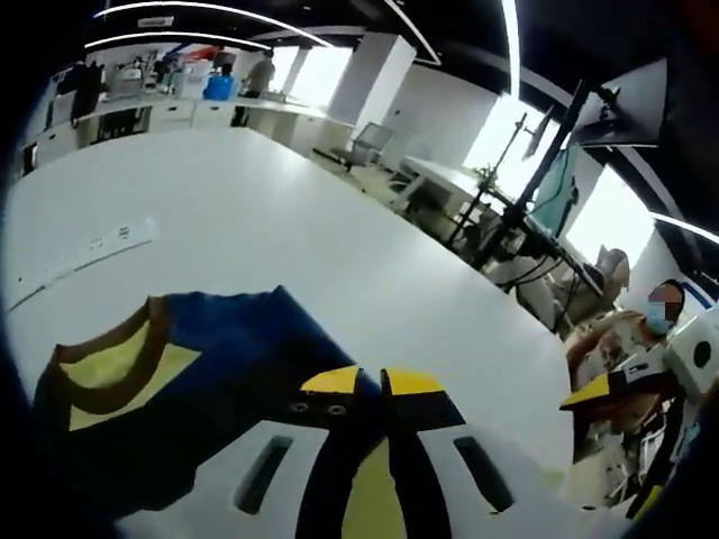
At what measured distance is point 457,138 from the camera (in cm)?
383.2

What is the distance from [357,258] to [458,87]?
4987 millimetres

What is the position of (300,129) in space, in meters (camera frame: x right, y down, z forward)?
(-0.807, -1.580, 2.345)

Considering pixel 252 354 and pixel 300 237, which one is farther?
pixel 300 237

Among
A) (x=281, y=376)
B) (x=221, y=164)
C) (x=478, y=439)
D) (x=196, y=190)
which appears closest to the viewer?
(x=478, y=439)

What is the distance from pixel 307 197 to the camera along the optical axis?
1.337 ft

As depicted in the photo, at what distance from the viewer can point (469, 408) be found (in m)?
0.187

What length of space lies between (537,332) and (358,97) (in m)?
4.168

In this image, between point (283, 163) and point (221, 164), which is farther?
point (283, 163)

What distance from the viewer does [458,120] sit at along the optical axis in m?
3.693

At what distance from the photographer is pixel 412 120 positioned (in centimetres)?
408.9

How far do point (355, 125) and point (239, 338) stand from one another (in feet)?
13.476

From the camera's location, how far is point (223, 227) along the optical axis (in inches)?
9.88

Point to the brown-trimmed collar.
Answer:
(108, 370)

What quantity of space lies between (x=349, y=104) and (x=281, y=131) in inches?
67.04

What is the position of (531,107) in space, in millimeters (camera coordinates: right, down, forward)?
(2976, -2934, 2874)

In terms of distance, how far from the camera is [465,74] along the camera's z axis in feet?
10.678

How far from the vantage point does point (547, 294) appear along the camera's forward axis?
46.27 inches
